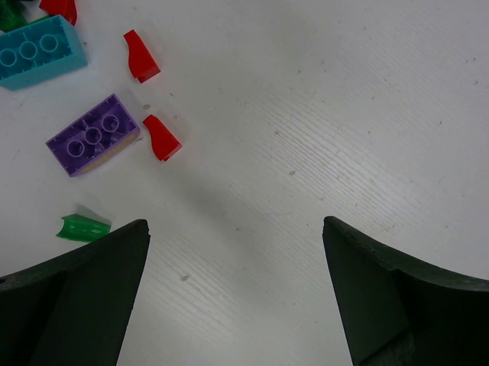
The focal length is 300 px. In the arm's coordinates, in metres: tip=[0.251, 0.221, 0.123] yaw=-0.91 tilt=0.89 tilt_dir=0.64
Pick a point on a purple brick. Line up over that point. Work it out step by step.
Purple brick: at (94, 135)
Going straight down, the gripper lands at: (237, 210)
Gap right in the picture ≈ -0.108 m
Gap up in the picture ≈ 0.060 m
Picture right, in the arm's axes = (cos(yaw), sin(yaw)) = (cos(-0.91), sin(-0.91)) = (0.614, -0.790)
Picture up, in the arm's axes = (-sin(yaw), cos(yaw)) = (0.790, 0.614)
Move = gap right × picture right + gap up × picture up = -0.108 × (0.614, -0.790) + 0.060 × (0.790, 0.614) = (-0.019, 0.122) m
New position = tip + move = (0.251, 0.221) + (-0.019, 0.122) = (0.232, 0.343) m
Length of the move = √((-0.019)² + 0.122²) = 0.123 m
Lined up already (within 0.02 m)? 0.123 ≥ 0.02, so no
